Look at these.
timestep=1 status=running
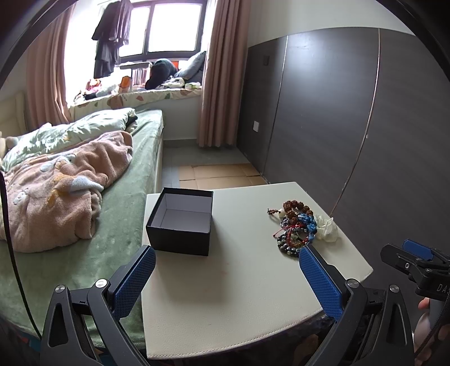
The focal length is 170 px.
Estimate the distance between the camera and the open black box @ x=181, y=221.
34.4 centimeters
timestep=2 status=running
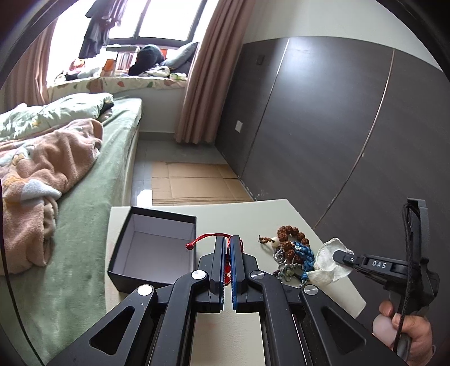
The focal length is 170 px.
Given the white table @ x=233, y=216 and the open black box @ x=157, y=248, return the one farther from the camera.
the white table
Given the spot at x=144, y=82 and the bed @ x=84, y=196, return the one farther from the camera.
the spot at x=144, y=82
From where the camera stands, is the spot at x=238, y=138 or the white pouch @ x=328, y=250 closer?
the white pouch @ x=328, y=250
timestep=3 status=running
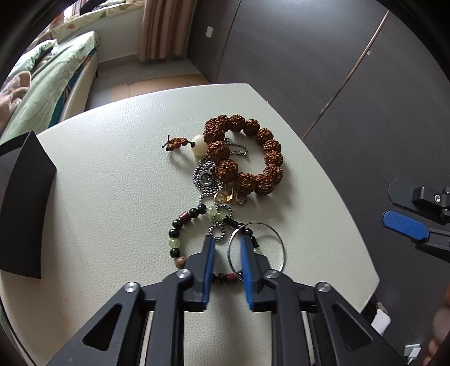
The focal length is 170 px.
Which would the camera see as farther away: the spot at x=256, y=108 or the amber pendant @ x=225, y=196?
the spot at x=256, y=108
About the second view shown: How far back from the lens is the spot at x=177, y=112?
150.9 centimeters
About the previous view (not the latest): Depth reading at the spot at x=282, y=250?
30.7 centimeters
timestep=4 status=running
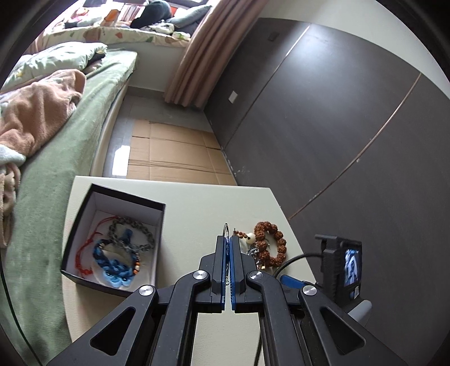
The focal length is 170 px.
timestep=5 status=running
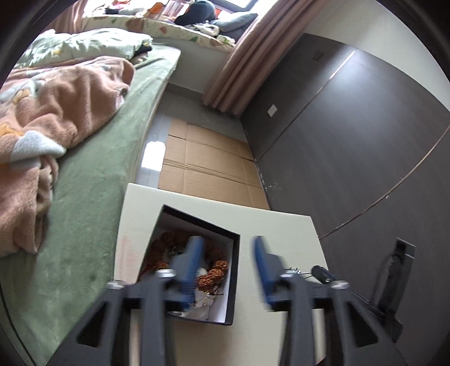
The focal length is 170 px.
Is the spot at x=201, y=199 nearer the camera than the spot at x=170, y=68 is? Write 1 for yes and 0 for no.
1
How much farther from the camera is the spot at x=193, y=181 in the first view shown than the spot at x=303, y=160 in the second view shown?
48.1 centimeters
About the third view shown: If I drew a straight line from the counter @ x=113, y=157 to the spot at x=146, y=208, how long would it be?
6.7 centimeters
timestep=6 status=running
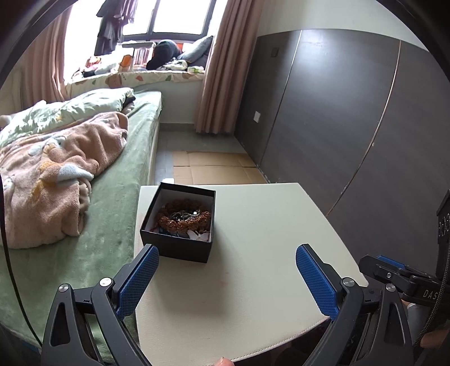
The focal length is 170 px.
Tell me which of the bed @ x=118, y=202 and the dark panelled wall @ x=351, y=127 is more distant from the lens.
the dark panelled wall
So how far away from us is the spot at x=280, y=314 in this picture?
20.9 centimeters
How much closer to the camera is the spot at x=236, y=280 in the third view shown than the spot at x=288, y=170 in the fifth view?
88.1 centimeters
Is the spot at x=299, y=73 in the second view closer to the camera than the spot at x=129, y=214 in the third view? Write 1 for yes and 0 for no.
0
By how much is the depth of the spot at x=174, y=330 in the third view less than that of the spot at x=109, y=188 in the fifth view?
17.1 centimeters
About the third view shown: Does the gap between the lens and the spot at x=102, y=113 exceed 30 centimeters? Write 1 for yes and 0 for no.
0
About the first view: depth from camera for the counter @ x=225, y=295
22.8 centimeters
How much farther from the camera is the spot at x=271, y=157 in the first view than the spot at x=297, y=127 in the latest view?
34.1 centimeters
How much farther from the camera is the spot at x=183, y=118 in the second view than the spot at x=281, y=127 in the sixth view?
34.9 centimeters
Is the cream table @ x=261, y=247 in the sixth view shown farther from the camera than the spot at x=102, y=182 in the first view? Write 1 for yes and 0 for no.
0
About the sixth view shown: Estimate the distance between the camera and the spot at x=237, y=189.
42.4 centimeters
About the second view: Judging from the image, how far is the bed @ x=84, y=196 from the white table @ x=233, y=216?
33.1 centimeters
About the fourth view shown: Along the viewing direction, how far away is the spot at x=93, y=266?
14.7 centimeters
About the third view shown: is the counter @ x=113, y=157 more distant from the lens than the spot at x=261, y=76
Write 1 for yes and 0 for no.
0
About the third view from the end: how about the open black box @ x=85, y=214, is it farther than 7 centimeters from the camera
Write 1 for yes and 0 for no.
1
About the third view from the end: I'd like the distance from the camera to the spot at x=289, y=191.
79.7 centimeters
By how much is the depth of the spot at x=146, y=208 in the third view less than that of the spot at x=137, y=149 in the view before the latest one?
21.2 centimeters
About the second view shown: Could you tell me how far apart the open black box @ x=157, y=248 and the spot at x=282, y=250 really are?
22.3 centimeters
